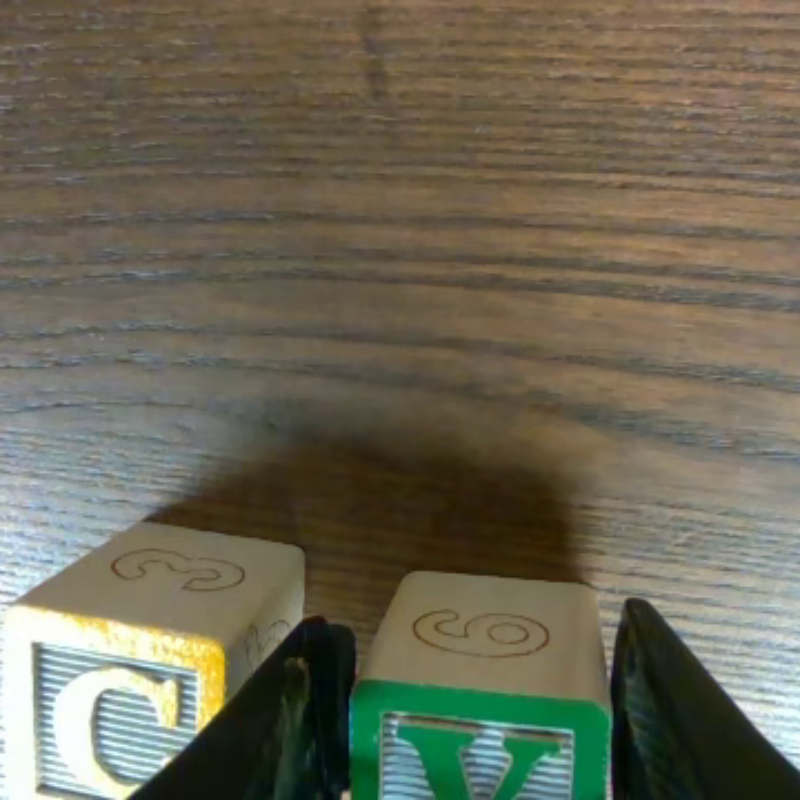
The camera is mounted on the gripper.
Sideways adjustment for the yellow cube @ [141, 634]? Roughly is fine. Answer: Left: 4 centimetres.
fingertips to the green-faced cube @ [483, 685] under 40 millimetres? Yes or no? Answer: Yes.
